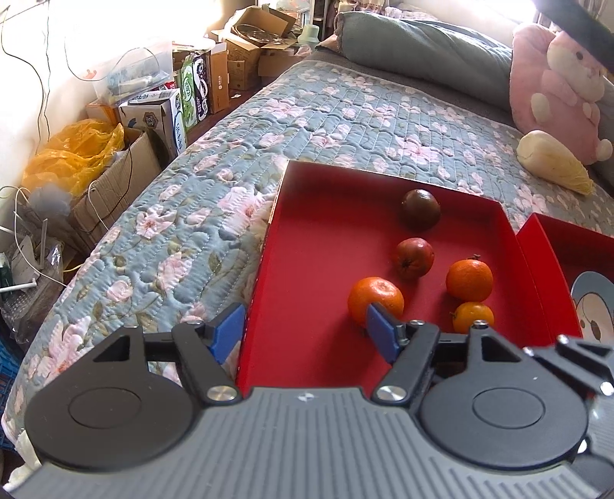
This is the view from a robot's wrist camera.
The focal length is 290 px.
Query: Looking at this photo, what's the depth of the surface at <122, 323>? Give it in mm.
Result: 170 millimeters
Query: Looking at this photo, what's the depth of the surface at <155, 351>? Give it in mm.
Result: 85 millimeters
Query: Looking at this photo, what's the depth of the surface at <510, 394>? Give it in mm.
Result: 51 millimeters
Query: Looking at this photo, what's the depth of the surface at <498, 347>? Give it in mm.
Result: 75 millimeters
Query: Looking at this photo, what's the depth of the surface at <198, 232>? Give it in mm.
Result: 232 millimeters
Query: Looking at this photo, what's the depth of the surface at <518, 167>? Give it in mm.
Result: 382 millimeters
